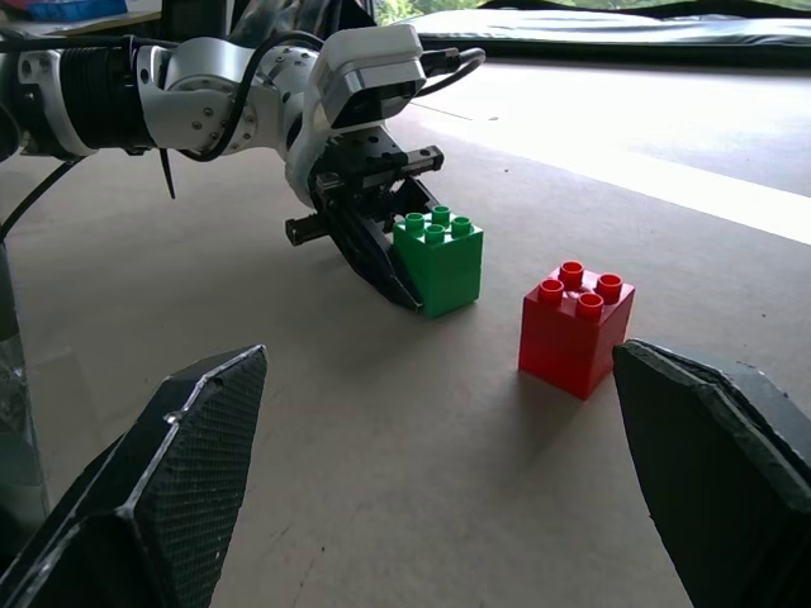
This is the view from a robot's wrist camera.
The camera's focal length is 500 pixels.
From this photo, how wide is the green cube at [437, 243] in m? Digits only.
0.038
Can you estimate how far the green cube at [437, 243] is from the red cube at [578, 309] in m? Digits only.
0.071
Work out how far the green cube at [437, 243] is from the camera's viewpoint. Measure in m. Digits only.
0.223
